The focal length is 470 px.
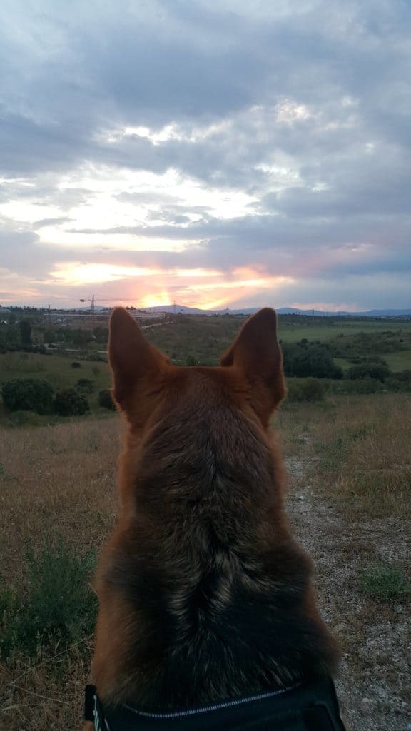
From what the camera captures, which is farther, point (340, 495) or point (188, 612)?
point (340, 495)

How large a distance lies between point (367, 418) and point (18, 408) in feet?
97.0

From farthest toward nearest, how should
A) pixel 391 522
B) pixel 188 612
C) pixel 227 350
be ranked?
pixel 391 522
pixel 227 350
pixel 188 612

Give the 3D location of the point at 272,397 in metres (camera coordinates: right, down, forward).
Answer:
(0.32, 0.16, 2.28)

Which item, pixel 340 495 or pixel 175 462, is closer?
pixel 175 462

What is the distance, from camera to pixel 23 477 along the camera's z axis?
907 cm

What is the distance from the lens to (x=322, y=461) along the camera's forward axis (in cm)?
923

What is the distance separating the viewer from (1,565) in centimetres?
496

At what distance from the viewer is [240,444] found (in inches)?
71.1

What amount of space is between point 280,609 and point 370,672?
2567mm

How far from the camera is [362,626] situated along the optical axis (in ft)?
13.1

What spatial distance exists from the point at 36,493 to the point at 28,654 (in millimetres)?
4220

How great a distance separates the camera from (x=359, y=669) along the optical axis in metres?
3.50

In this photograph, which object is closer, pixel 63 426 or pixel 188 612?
pixel 188 612

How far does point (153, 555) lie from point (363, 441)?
9.58m

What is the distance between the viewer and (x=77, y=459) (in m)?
10.7

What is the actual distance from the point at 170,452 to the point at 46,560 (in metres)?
3.24

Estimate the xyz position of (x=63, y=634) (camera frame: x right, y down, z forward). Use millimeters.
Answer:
(-1161, 2196, 3814)

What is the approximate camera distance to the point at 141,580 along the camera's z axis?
1.60 metres

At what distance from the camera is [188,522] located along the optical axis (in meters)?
1.61

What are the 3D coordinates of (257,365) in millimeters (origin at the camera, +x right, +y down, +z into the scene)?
(252, -2, 2275)

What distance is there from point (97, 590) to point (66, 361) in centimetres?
5231

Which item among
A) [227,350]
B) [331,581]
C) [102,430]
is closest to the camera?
[227,350]
